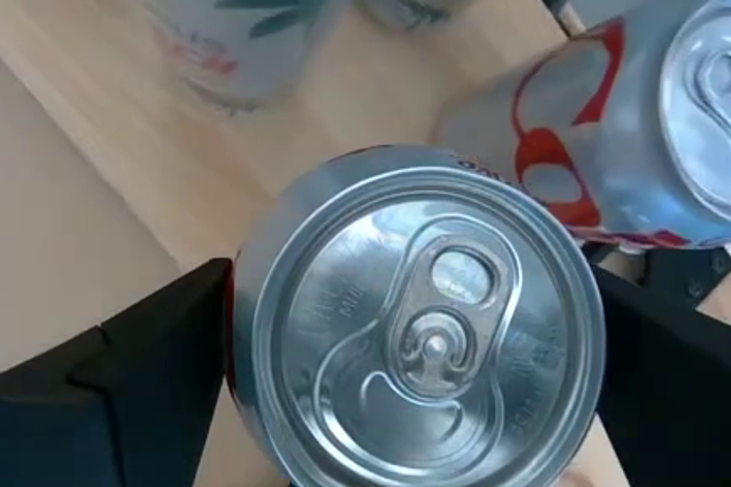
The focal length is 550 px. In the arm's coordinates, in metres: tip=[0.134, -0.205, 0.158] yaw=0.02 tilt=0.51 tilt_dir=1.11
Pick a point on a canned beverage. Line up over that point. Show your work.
Canned beverage: at (420, 332)
Spot straight below the gripper: (404, 285)
Gap right in the image ≈ -0.006 m, ignoring height (the point only appears right of the landing spot because of the viewpoint)
Gap up in the image ≈ -0.005 m
Image right, in the arm's axes = (cos(yaw), sin(yaw)) = (cos(0.02), sin(0.02)) = (1.000, 0.020)
Image up, in the arm's axes = (-sin(yaw), cos(yaw)) = (-0.020, 1.000)
Move = gap right × image right + gap up × image up = -0.006 × (1.000, 0.020) + (-0.005) × (-0.020, 1.000) = (-0.006, -0.005) m
New position = tip + move = (0.134, -0.205) + (-0.006, -0.005) = (0.128, -0.210) m
Length of the move = √((-0.006)² + (-0.005)²) = 0.008 m
Lined up before the move (within 0.02 m)? 0.008 < 0.02, so yes
